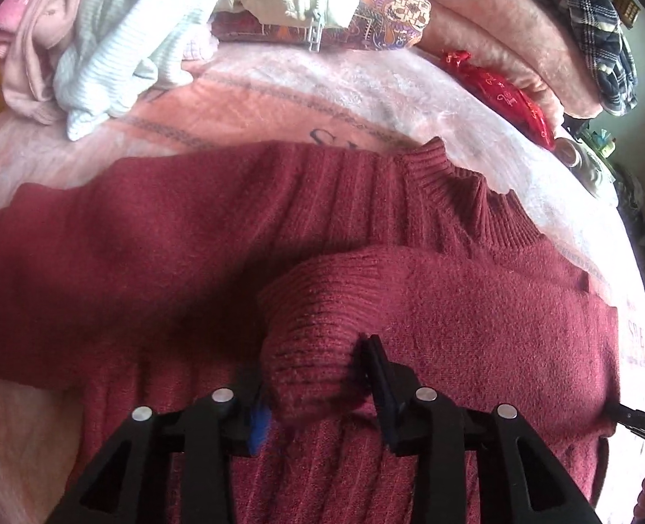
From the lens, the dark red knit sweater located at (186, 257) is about 13.4 centimeters away.
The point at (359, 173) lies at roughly 19.3 centimeters from the camera.
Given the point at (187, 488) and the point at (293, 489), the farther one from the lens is the point at (293, 489).
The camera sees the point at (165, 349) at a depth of 11.1 centimeters.
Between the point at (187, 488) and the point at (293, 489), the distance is 8.1 centimeters.
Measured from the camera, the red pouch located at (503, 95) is 38.9 centimeters away.
